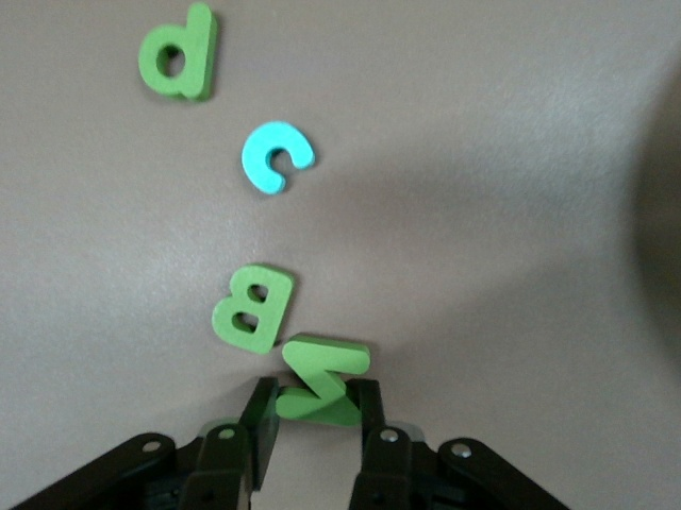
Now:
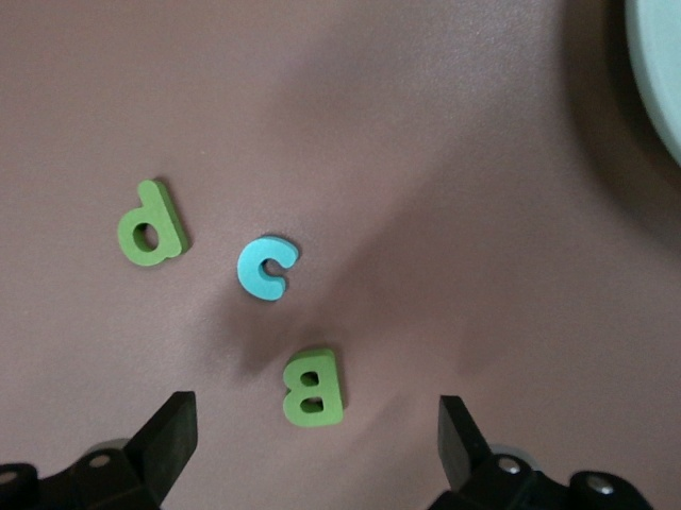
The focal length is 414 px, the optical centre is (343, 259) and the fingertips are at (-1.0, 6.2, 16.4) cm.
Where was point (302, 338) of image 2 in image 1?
[274, 248]
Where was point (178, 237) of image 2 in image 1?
[203, 80]
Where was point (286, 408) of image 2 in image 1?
[216, 313]
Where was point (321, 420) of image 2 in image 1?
[246, 342]
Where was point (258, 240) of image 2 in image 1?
[281, 124]
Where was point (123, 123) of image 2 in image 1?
out of view
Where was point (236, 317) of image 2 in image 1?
[218, 194]
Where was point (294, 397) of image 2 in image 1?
[230, 304]
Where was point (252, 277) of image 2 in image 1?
[256, 159]
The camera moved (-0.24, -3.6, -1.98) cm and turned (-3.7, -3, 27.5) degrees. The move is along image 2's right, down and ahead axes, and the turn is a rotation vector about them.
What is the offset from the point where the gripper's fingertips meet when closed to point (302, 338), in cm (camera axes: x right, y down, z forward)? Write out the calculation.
Same point in image 1: (274, 248)
Lens distortion: small
Without the rotation = (274, 248) rotated by (3.7, 3, -27.5) degrees = (292, 250)
Shift in y = 250 - 338 = -88 px
Pixels from centre = 250 - 259 = -9 px
Depth = (focal length × move down - pixels from centre × move ahead) / shift = (414 × (-3.6) - (-9) × (-1.98)) / (-88) = (-1490.4 - 17.82) / (-88) = -1508.22 / (-88) = 17.1 cm
Right of the camera = (x - centre x) × depth / focal length = (302 - 343) × 17.1 / 414 = -1.7 cm
Down from the camera = (y - centre y) × depth / focal length = (338 - 259) × 17.1 / 414 = 3.3 cm
From the fingertips = (right, down, depth) - fingertips = (-1.7, 3.3, 17.1) - (-1.0, 6.2, 16.4) = (-0.7, -2.9, 0.7) cm
Would closing now pinch that exact spot? no
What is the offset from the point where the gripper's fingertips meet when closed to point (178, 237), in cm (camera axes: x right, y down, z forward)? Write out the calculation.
Same point in image 1: (203, 80)
Lens distortion: small
Without the rotation = (203, 80) rotated by (3.7, 3, -27.5) degrees = (150, 134)
Shift in y = 134 - 237 = -103 px
Pixels from centre = 134 - 259 = -125 px
Depth = (focal length × move down - pixels from centre × move ahead) / shift = (414 × (-3.6) - (-125) × (-1.98)) / (-103) = (-1490.4 - 247.5) / (-103) = -1737.9 / (-103) = 16.9 cm
Right of the camera = (x - centre x) × depth / focal length = (178 - 343) × 16.9 / 414 = -6.7 cm
Down from the camera = (y - centre y) × depth / focal length = (237 - 259) × 16.9 / 414 = -0.9 cm
From the fingertips = (right, down, depth) - fingertips = (-6.7, -0.9, 16.9) - (-1.0, 6.2, 16.4) = (-5.7, -7.1, 0.5) cm
Would closing now pinch that exact spot? no
